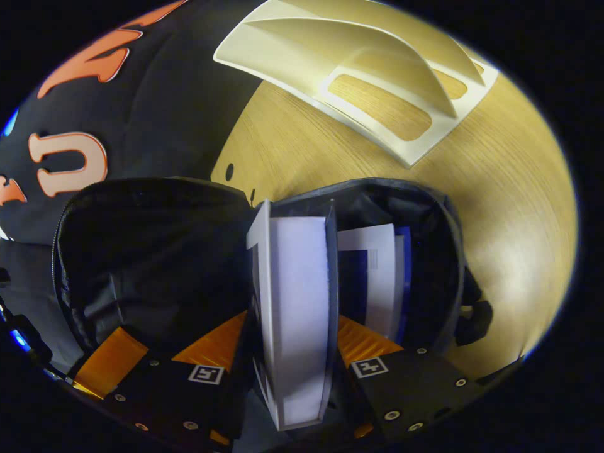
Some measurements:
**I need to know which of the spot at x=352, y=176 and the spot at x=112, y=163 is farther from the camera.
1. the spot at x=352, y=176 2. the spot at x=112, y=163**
2

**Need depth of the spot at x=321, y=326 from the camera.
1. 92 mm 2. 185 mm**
1

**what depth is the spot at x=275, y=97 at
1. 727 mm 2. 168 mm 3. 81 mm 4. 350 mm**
4

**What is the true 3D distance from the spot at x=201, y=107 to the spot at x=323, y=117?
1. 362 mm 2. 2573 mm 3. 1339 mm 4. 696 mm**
1

